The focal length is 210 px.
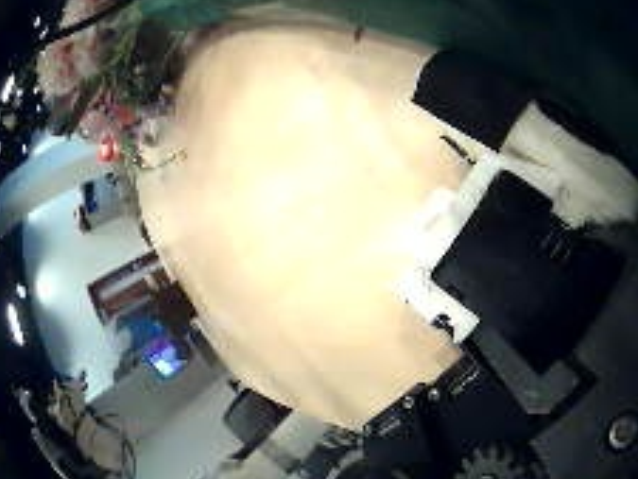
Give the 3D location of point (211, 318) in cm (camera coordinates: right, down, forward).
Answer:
(-22.4, 16.0, 40.9)

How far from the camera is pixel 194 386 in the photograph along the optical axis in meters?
2.121

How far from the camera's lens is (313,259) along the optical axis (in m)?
0.115

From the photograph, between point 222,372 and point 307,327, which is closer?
point 307,327

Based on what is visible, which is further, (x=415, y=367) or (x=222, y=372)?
(x=222, y=372)

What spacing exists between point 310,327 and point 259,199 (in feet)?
0.306

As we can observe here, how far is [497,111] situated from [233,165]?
0.458 ft

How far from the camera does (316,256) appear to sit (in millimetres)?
112

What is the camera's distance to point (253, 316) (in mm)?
216

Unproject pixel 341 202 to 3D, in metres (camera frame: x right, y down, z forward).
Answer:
(0.009, -0.015, 0.088)

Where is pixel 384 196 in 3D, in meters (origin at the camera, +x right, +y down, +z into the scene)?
(0.024, -0.016, 0.074)

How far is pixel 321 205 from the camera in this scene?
0.096 meters

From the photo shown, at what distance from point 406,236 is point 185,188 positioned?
0.234 meters

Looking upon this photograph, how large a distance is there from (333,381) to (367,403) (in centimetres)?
3.6

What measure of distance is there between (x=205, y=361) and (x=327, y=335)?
64.10 inches

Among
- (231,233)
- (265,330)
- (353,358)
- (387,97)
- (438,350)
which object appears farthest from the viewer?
(265,330)

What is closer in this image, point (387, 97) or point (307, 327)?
point (387, 97)

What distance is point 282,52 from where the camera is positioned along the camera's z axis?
77mm

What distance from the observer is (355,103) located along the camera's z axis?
0.067 m

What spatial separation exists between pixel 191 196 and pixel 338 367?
8.32 inches

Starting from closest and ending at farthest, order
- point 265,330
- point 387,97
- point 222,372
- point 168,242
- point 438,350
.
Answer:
point 387,97 → point 438,350 → point 265,330 → point 168,242 → point 222,372

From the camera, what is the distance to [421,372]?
9.8 centimetres

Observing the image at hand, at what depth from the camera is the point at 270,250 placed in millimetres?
139
